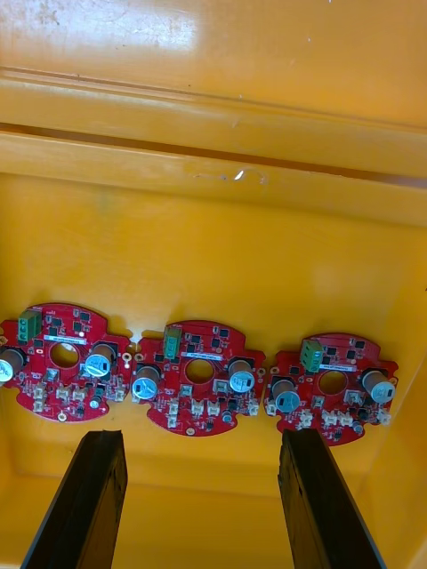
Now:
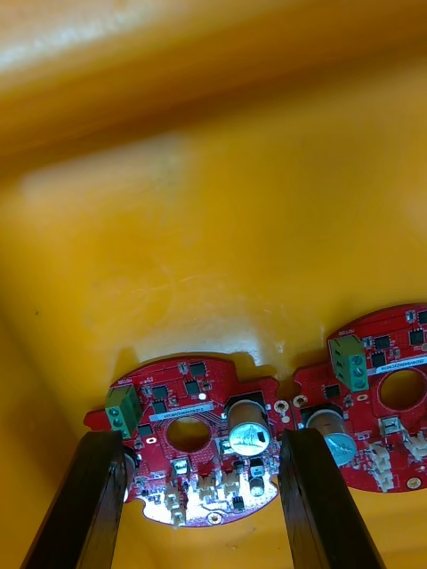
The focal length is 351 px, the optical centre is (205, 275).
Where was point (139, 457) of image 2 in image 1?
[27, 359]
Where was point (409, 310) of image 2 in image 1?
[215, 326]
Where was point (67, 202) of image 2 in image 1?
[42, 193]
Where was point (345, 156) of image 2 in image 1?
[200, 231]
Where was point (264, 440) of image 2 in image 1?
[106, 369]
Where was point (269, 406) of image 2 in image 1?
[119, 354]
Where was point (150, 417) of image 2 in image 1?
[44, 336]
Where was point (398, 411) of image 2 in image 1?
[194, 383]
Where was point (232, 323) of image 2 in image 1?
[114, 296]
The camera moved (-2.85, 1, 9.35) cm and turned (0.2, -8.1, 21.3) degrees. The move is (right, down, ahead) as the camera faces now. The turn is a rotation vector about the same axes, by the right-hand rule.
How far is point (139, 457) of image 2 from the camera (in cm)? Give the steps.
Same point in image 1: (27, 359)
Lens distortion: small
Corrected for the turn = (27, 359) rotated by (-0.2, 8.1, -21.3) degrees = (124, 403)
Disparity in y = 403 - 457 = -54 px
Pixels from centre = 403 - 275 = 128 px
Depth = (focal length * move down - pixels from centre * move ahead) / disparity = (351 * 1 - 128 * 9.35) / (-54) = (351 - 1196.8) / (-54) = -845.8 / (-54) = 15.7 cm
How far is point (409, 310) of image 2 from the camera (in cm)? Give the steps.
Same point in image 1: (215, 326)
Lens distortion: small
Corrected for the turn = (215, 326) rotated by (-0.2, 8.1, -21.3) degrees = (283, 312)
Disparity in x = 283 - 409 = -126 px
Pixels from centre = 283 - 205 = 78 px
Depth = (focal length * move right - pixels from centre * move ahead) / disparity = (351 * (-2.85) - 78 * 9.35) / (-126) = (-1000.35 - 729.3) / (-126) = -1729.65 / (-126) = 13.7 cm
